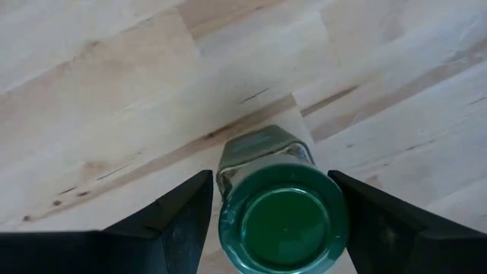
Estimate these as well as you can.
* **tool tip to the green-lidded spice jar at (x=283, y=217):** 3cm
